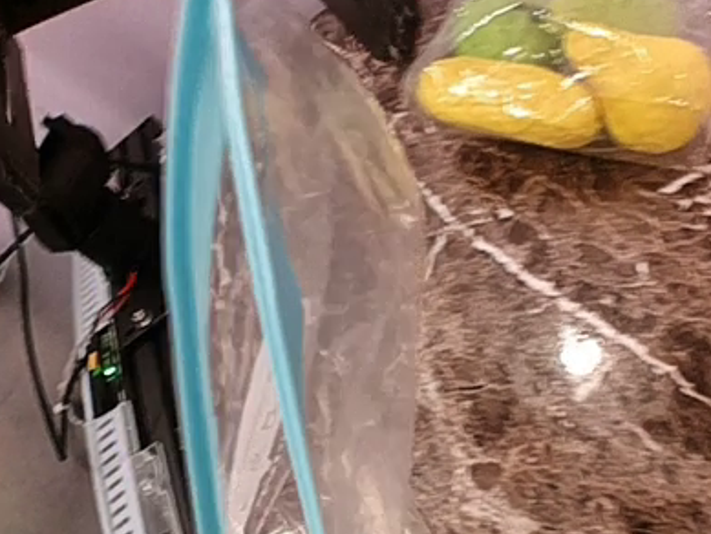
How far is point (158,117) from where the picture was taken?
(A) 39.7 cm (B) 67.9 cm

(B) 67.9 cm

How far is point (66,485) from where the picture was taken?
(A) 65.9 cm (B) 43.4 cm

(B) 43.4 cm

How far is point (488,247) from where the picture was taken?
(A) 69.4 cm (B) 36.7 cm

(B) 36.7 cm

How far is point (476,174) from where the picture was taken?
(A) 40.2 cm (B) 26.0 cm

(A) 40.2 cm

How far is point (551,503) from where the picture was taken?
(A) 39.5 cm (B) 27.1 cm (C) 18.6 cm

(B) 27.1 cm

